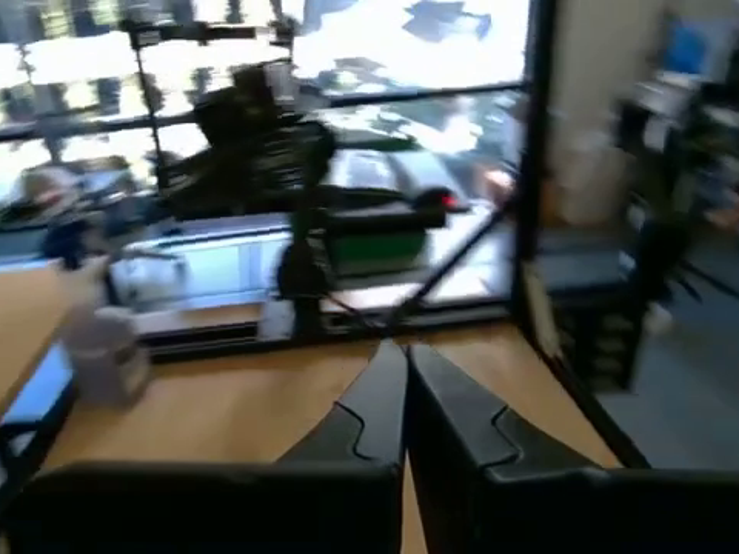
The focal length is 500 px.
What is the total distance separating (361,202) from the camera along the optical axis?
4.029 ft

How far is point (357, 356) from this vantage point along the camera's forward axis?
783 millimetres

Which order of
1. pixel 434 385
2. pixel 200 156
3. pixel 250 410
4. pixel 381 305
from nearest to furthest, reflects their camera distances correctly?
1. pixel 434 385
2. pixel 200 156
3. pixel 250 410
4. pixel 381 305

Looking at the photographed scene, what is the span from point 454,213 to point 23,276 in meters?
0.986

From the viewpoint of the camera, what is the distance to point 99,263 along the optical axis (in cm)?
70.5

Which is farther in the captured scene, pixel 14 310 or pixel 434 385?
pixel 14 310

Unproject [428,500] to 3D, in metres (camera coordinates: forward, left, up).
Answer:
(0.085, -0.010, -0.038)

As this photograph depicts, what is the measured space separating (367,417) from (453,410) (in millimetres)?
13

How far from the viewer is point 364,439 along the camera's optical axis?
2.54 inches

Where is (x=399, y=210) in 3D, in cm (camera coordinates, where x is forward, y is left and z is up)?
(118.9, -6.9, 15.8)

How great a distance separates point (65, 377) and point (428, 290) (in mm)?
591

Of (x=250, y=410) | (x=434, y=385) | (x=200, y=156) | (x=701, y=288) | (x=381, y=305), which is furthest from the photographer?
(x=701, y=288)

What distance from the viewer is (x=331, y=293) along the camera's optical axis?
0.783 metres

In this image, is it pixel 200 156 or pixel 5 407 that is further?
pixel 5 407

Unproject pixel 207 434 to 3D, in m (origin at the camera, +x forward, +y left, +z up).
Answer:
(0.644, 0.214, -0.208)

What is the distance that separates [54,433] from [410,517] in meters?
0.489

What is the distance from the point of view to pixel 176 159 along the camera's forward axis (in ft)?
1.754

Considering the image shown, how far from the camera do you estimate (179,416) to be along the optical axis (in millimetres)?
675

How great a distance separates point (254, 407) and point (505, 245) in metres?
0.464

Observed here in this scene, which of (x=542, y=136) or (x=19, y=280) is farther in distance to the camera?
(x=19, y=280)

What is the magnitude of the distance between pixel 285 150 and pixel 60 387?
20.68 inches

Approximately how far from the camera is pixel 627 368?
92.7 cm

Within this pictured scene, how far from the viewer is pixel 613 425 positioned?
62.8 cm
